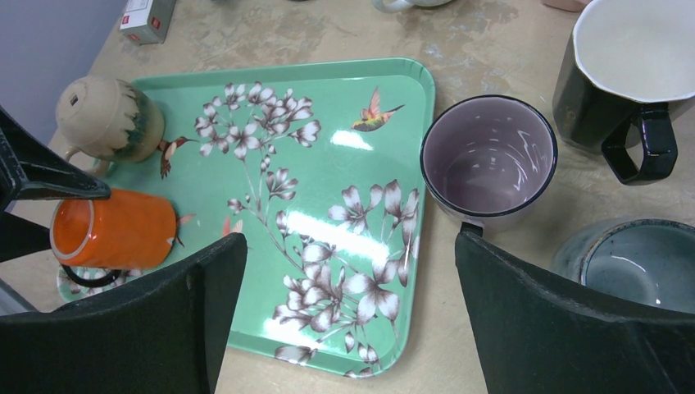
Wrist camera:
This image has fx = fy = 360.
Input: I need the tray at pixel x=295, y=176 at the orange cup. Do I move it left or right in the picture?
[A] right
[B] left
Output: [B] left
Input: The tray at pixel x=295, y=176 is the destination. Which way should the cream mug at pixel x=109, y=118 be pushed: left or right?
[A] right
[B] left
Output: [A] right
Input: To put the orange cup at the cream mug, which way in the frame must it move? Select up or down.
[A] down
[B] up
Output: [B] up
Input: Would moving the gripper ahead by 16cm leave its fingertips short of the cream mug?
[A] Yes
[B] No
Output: [A] Yes
